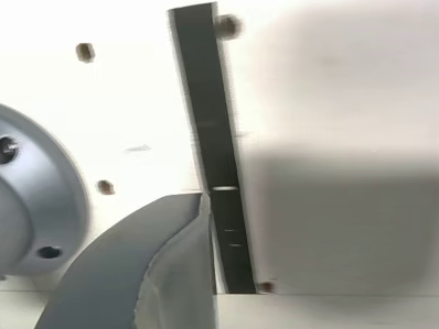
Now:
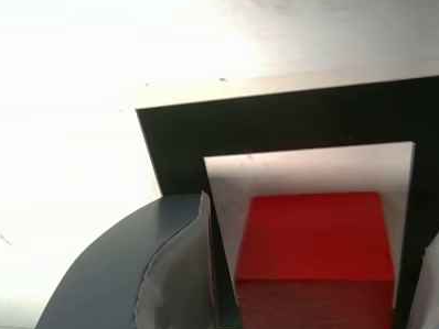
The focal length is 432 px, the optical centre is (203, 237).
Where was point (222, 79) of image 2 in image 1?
out of view
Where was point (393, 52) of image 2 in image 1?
out of view
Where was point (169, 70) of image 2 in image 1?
out of view
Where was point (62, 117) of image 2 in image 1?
out of view
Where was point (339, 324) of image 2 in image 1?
out of view
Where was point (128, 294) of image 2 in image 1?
on the gripper
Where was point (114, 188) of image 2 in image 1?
out of view
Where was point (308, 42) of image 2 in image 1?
out of view
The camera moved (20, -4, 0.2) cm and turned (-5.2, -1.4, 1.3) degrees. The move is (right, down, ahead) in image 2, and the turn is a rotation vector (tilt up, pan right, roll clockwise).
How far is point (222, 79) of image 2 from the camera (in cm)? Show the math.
Same point in image 1: out of view, so can't triangulate
Depth by eye ≈ 12.1 cm
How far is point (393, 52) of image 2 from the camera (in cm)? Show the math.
Same point in image 1: out of view, so can't triangulate
Depth by eye ≈ 10.7 cm
